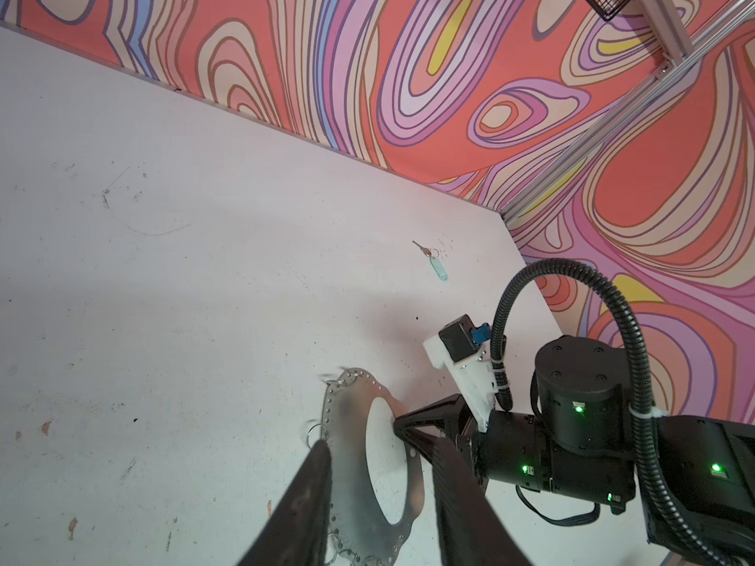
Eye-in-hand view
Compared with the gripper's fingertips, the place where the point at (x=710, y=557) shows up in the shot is lower.
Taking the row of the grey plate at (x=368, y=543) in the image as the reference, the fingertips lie above it.
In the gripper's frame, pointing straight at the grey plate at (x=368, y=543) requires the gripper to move down.
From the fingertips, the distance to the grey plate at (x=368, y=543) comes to 25.9 cm.
